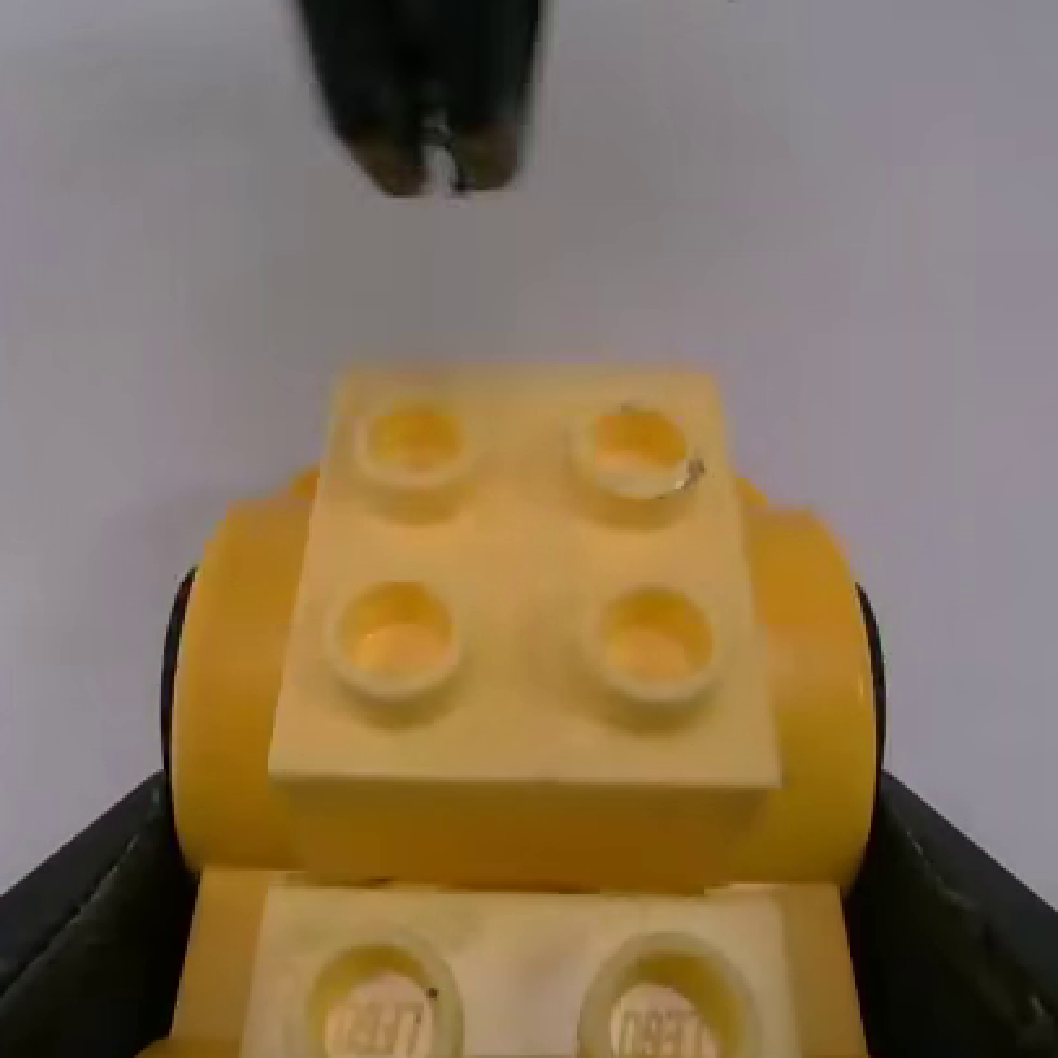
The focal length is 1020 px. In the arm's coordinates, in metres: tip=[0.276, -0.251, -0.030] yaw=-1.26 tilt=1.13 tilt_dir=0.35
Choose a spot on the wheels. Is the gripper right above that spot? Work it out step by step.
Wheels: pixel (245, 695)
Where the gripper would land: (503, 835)
Error right in the image ≈ -0.017 m
Error up in the image ≈ 0.001 m
Image right, in the arm's axes = (cos(yaw), sin(yaw)) = (cos(-1.26), sin(-1.26)) = (0.306, -0.952)
Image up, in the arm's axes = (-sin(yaw), cos(yaw)) = (0.952, 0.306)
Move = error right × image right + error up × image up = -0.017 × (0.306, -0.952) + 0.001 × (0.952, 0.306) = (-0.004, 0.016) m
Goal = tip + move = (0.276, -0.251) + (-0.004, 0.016) = (0.272, -0.235) m
Distance to move = √((-0.004)² + 0.016²) = 0.016 m
Lined up (within 0.02 m)? 0.016 < 0.02, so yes
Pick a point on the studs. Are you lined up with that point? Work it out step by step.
Studs: pixel (401, 638)
Where the gripper would land: (503, 835)
Error right in the image ≈ -0.004 m
Error up in the image ≈ 0.002 m
Image right, in the arm's axes = (cos(yaw), sin(yaw)) = (cos(-1.26), sin(-1.26)) = (0.306, -0.952)
Image up, in the arm's axes = (-sin(yaw), cos(yaw)) = (0.952, 0.306)
Move = error right × image right + error up × image up = -0.004 × (0.306, -0.952) + 0.002 × (0.952, 0.306) = (0.001, 0.004) m
Goal = tip + move = (0.276, -0.251) + (0.001, 0.004) = (0.277, -0.247) m
Distance to move = √(0.001² + 0.004²) = 0.004 m
Lined up (within 0.02 m)? 0.004 < 0.02, so yes
